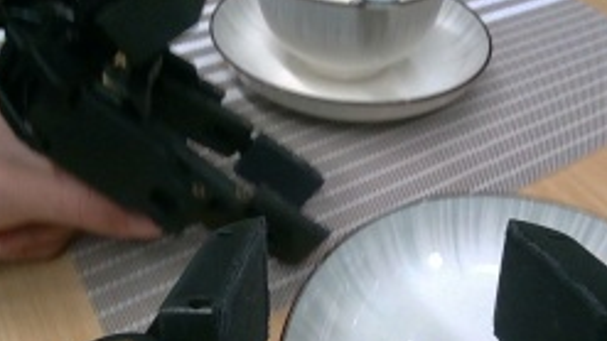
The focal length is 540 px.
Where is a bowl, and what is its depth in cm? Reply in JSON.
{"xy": [337, 15], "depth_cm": 28.1}
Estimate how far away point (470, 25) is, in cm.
36.6
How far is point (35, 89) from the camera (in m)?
0.17
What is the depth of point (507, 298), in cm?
9.6
